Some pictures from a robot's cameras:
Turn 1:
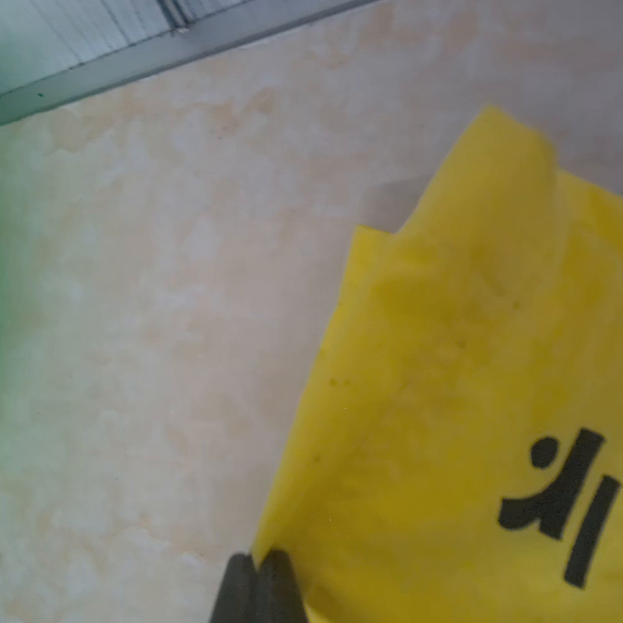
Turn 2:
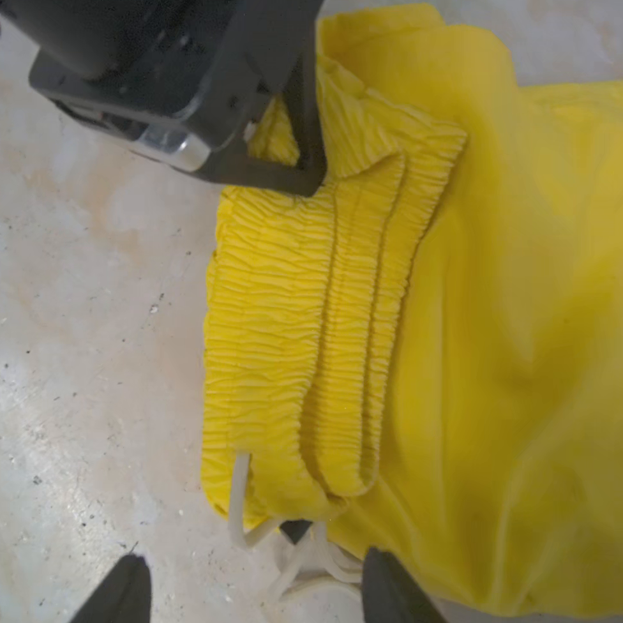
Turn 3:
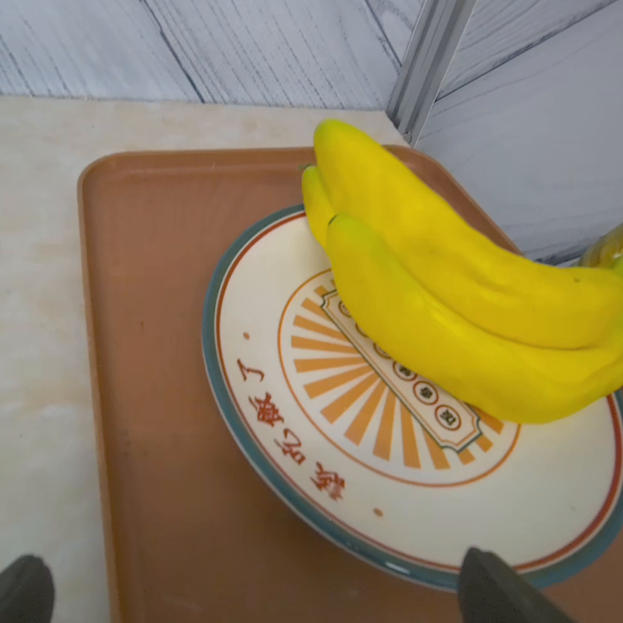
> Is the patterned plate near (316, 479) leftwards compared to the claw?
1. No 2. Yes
1. No
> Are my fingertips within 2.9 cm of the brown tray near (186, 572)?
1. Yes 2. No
2. No
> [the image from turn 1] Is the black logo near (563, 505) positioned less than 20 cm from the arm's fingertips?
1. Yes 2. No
1. Yes
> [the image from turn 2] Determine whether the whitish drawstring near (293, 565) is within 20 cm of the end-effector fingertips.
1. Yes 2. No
1. Yes
